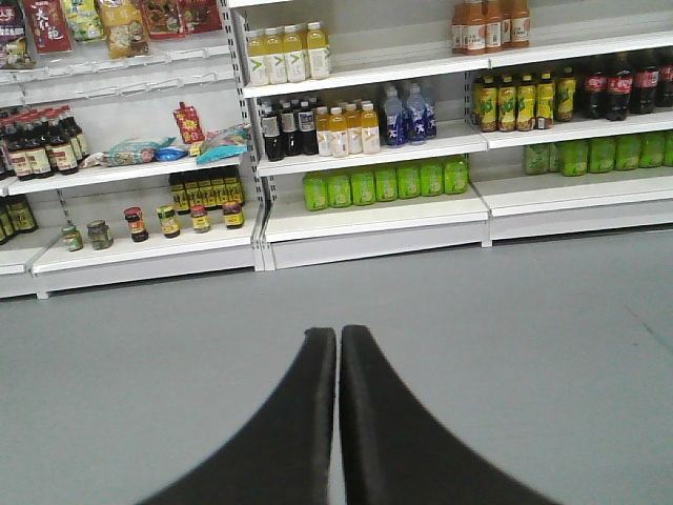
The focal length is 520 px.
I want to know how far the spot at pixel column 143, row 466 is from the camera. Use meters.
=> 1.308 m
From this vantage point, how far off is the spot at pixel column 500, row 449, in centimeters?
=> 122.3 cm
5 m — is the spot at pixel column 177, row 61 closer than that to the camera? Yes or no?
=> yes
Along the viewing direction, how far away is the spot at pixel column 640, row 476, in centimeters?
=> 111.6 cm
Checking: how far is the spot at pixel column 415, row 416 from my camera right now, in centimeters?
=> 8.1 cm
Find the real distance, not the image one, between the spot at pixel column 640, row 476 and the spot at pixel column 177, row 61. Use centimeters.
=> 203.6 cm
